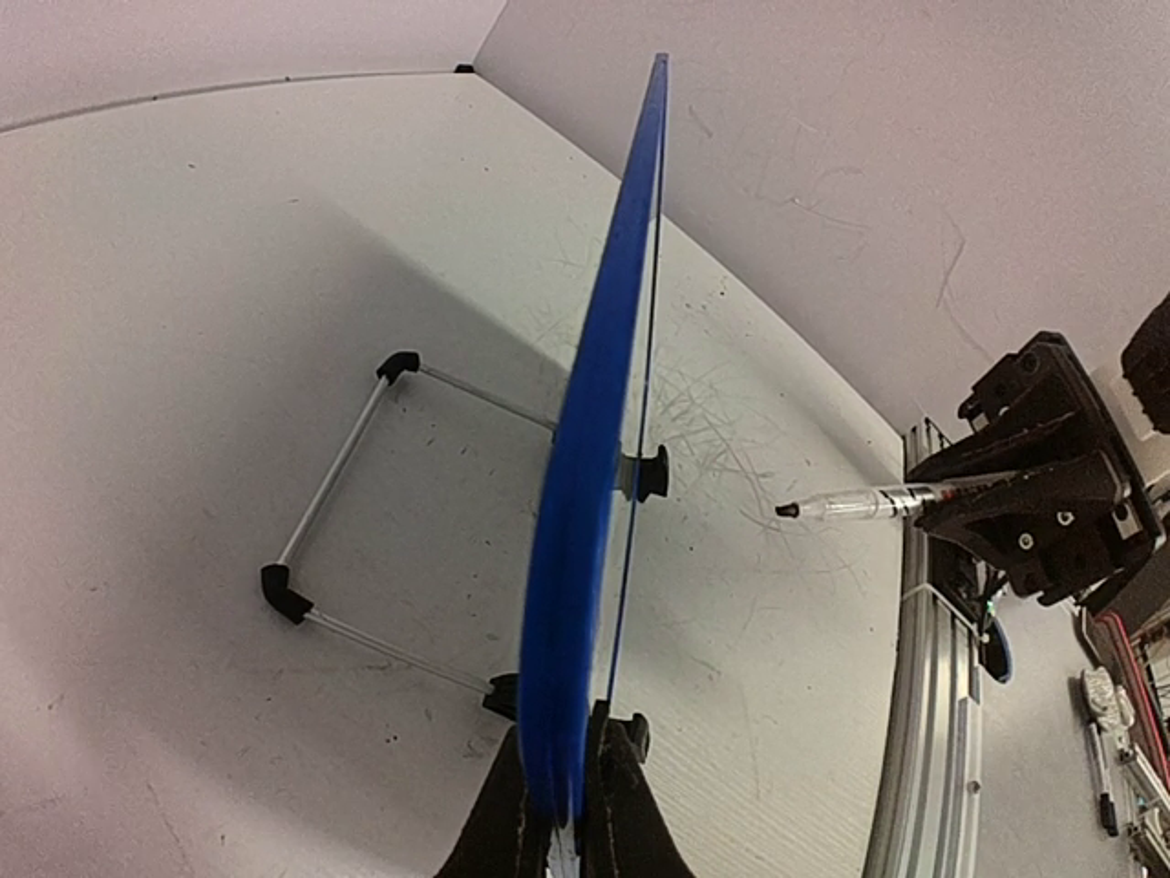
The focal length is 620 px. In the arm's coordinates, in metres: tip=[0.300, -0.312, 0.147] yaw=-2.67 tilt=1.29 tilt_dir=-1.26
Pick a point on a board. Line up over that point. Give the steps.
Board: pixel (595, 458)
Going straight down, the gripper lands at: (368, 831)
Error right in the picture ~ -0.028 m (as if seen from straight overhead; perspective puts the point's pixel right of the landing spot)
Error up in the picture ~ 0.009 m
Picture right, in the arm's axes = (cos(yaw), sin(yaw)) = (cos(-2.67), sin(-2.67)) = (-0.891, -0.454)
Picture up, in the arm's axes = (-sin(yaw), cos(yaw)) = (0.454, -0.891)
Move = error right * picture right + error up * picture up = -0.028 * (-0.891, -0.454) + 0.009 * (0.454, -0.891) = (0.029, 0.005) m
New position = tip + move = (0.300, -0.312) + (0.029, 0.005) = (0.329, -0.307) m
Length of the move = sqrt(0.029**2 + 0.005**2) = 0.029 m
Lined up to begin with (within 0.02 m)? 0.029 >= 0.02, so no
